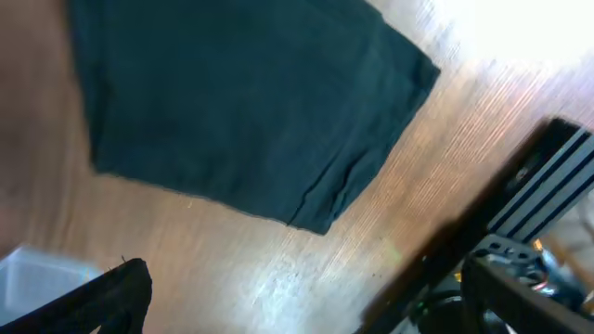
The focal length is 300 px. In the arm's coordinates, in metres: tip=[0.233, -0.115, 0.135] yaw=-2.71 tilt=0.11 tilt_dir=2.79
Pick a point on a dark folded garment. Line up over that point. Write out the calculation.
Dark folded garment: at (242, 102)
Going straight down, the gripper lands at: (281, 132)
Error right in the image ~ -0.023 m
Error up in the image ~ 0.021 m
Image right, in the arm's axes = (cos(yaw), sin(yaw)) = (cos(-2.71), sin(-2.71)) = (-0.908, -0.418)
Image up, in the arm's axes = (-sin(yaw), cos(yaw)) = (0.418, -0.908)
Move = error right * image right + error up * image up = -0.023 * (-0.908, -0.418) + 0.021 * (0.418, -0.908) = (0.030, -0.009) m
Target = tip + move = (0.233, -0.115) + (0.030, -0.009) = (0.263, -0.124) m
Length of the move = sqrt(0.030**2 + (-0.009)**2) = 0.031 m
Lined up before the move (within 0.02 m)? 0.031 >= 0.02, so no
